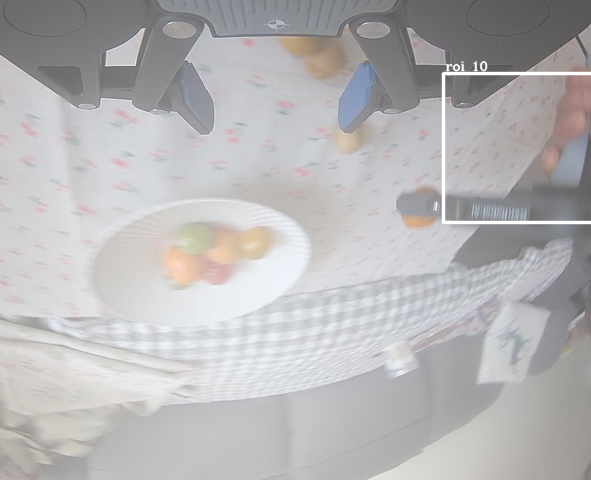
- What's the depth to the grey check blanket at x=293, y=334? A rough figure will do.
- 489 mm.
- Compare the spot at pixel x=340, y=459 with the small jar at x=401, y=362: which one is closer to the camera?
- The small jar at x=401, y=362.
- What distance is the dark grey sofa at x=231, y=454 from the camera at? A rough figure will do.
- 764 mm.
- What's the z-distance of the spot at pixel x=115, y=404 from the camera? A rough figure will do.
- 544 mm.
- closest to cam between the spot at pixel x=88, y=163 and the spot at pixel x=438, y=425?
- The spot at pixel x=88, y=163.
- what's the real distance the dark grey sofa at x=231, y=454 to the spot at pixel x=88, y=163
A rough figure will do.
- 857 mm.
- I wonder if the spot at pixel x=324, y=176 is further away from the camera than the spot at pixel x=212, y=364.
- No.
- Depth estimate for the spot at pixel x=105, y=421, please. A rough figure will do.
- 546 mm.
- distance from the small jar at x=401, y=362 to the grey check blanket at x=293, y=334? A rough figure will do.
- 373 mm.
